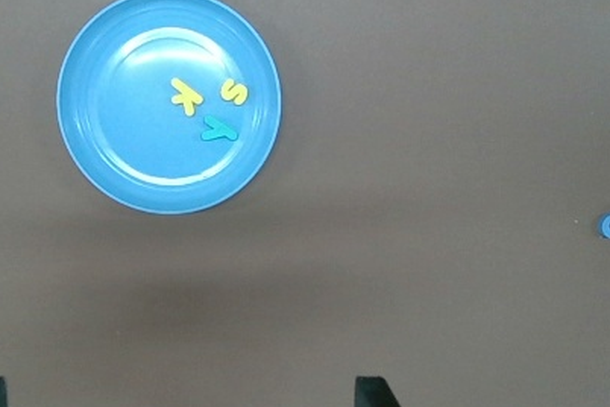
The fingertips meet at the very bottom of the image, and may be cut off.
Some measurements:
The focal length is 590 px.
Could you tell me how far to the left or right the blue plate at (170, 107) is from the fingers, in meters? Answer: left by 0.035 meters
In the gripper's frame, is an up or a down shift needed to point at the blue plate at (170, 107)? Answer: up
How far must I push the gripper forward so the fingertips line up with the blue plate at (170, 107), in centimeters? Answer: 38.0 centimeters
